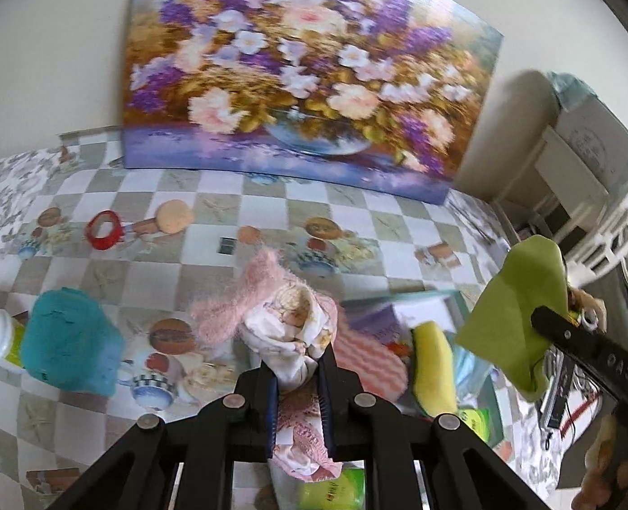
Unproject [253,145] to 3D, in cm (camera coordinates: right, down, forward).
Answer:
(-8.9, -16.9, 39.5)

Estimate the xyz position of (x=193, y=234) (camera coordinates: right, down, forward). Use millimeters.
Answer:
(-154, -29, 331)

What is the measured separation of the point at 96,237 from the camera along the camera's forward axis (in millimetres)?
274

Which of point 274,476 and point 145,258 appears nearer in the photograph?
point 274,476

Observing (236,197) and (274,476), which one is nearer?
(274,476)

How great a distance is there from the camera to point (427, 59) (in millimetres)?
334

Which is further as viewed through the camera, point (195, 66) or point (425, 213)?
point (425, 213)

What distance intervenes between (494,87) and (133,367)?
74.8 cm

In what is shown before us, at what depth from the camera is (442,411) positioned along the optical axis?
0.225 metres

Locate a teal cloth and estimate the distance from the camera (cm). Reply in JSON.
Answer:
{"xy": [69, 342], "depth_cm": 14.3}

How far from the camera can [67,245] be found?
0.878ft

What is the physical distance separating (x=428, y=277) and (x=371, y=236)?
0.108 meters

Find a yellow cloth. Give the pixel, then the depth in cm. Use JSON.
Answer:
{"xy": [433, 369], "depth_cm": 24.5}

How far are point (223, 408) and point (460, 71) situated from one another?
53.4 cm

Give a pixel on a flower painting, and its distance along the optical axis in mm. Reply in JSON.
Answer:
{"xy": [295, 76], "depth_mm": 338}

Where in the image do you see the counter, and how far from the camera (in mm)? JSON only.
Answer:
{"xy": [214, 202], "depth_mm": 369}

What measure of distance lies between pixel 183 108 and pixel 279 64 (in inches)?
5.98

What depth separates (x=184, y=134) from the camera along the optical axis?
0.359 meters

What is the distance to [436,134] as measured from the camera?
1.378 feet

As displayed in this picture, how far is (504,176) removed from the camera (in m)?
0.584

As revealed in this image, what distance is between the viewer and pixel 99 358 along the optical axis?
0.166 meters
